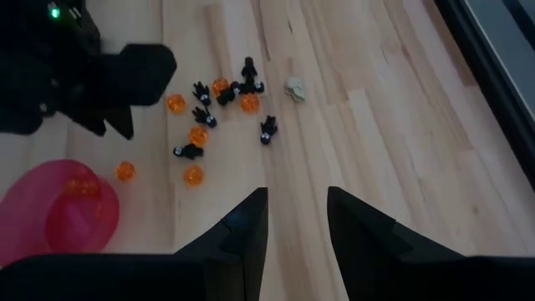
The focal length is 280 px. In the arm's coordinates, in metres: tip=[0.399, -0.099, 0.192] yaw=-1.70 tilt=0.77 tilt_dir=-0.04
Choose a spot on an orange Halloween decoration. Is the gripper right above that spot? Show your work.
Orange Halloween decoration: at (249, 99)
Where the gripper would land: (296, 242)
Error right in the picture: about -0.052 m
Error up in the picture: about 0.170 m
Picture right, in the arm's axes = (cos(yaw), sin(yaw)) = (cos(-1.70), sin(-1.70)) = (-0.129, -0.992)
Picture up, in the arm's axes = (-sin(yaw), cos(yaw)) = (0.992, -0.129)
Move = error right * picture right + error up * picture up = -0.052 * (-0.129, -0.992) + 0.170 * (0.992, -0.129) = (0.175, 0.030) m
Goal = tip + move = (0.399, -0.099) + (0.175, 0.030) = (0.574, -0.069) m
Length of the move = sqrt(0.175^2 + 0.030^2) = 0.178 m
Lined up (within 0.02 m)? 0.178 >= 0.02, so no
